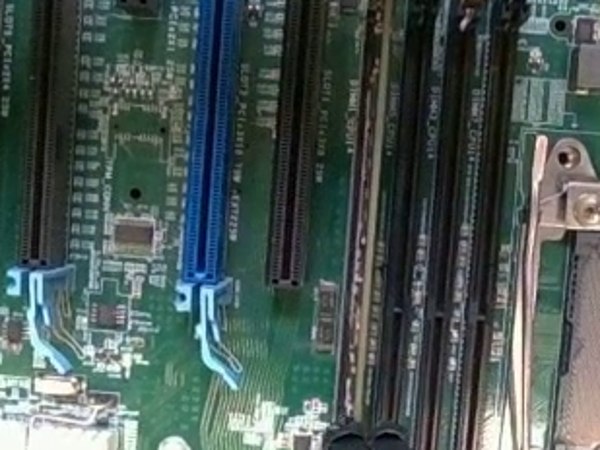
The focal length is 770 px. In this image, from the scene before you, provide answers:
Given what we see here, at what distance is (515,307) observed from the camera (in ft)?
0.62

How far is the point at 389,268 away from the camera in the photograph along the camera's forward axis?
0.19 meters

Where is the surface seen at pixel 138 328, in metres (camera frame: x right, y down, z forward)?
(-0.041, 0.027, 0.195)

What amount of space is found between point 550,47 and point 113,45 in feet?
0.36

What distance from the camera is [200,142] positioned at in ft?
0.60

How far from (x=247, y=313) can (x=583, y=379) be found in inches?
3.37

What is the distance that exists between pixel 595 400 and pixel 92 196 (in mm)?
136

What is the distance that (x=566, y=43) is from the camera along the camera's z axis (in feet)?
0.62

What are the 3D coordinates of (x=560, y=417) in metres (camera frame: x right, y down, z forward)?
(0.065, 0.048, 0.189)

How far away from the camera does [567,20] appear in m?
0.19

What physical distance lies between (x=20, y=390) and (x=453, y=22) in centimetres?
14.4

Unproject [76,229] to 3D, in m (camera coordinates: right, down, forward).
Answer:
(-0.057, 0.001, 0.195)

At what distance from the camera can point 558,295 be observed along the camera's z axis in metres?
0.19

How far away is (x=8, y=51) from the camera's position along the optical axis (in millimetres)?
193

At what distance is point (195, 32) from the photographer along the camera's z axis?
19.2cm

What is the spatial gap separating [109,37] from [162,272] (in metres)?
0.06

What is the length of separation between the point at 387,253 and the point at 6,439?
0.11 m

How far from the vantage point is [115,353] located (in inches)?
7.70
